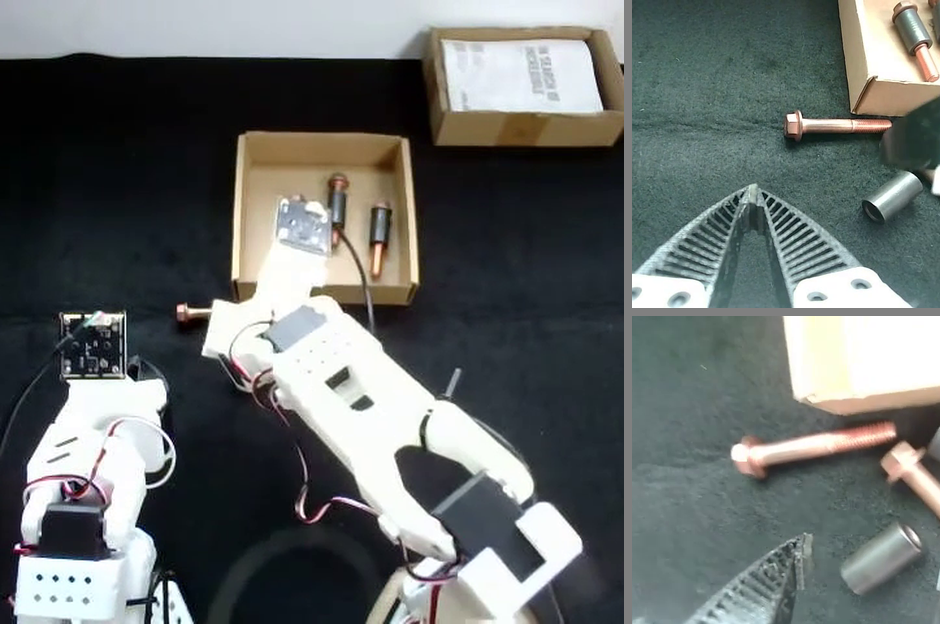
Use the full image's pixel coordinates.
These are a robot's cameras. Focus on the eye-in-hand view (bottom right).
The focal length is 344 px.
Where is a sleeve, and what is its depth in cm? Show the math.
Position in the image: (888, 556)
Edges: (868, 541), (893, 575)
Apparent size = √((893 - 868)² + (575 - 541)²) = 42 px
Real size ≈ 1.7 cm
Distance = focal length · real size / apparent size = 344 · 1.7 / 42 = 13.9 cm
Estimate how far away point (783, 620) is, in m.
0.097
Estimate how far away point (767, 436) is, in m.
0.190
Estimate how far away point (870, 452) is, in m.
0.165
